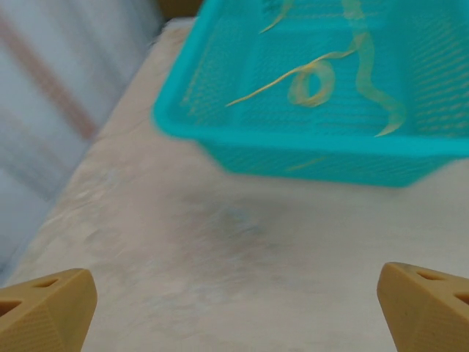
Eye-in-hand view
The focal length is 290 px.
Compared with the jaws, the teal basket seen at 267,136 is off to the right.
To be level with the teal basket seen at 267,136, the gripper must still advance 12.2 cm.
